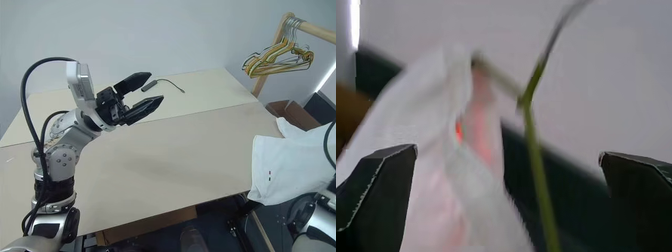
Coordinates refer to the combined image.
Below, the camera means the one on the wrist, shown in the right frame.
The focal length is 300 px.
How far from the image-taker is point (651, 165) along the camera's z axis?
0.079 meters

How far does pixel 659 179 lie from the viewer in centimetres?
7.5

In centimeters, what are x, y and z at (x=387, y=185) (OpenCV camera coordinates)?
(-3.0, 1.5, 7.4)

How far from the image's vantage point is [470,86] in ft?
0.654

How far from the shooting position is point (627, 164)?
0.090m

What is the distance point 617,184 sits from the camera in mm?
96

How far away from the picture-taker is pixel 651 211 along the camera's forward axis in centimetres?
7.8

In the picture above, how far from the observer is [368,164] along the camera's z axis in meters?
0.073

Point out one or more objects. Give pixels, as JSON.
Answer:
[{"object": "thin grey-green wire hanger", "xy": [536, 154]}]

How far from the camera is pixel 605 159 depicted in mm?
106

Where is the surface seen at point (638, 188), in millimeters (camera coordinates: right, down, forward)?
(37, 17, 83)
